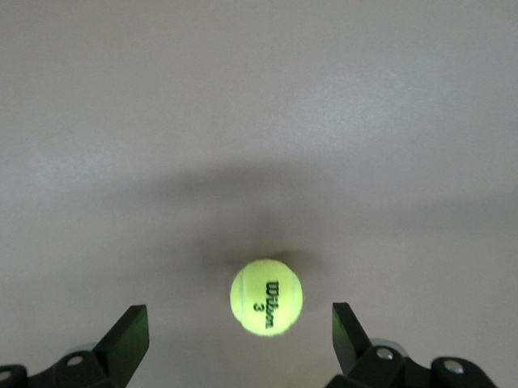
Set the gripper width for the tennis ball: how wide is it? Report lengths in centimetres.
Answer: 6.4 cm
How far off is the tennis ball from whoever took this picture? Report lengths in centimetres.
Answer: 27.0 cm
